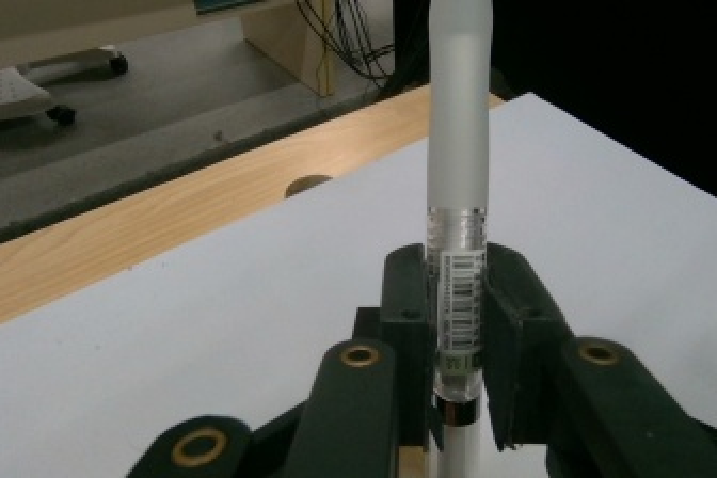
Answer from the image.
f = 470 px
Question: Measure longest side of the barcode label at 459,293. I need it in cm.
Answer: 2

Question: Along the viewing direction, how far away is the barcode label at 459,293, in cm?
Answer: 9

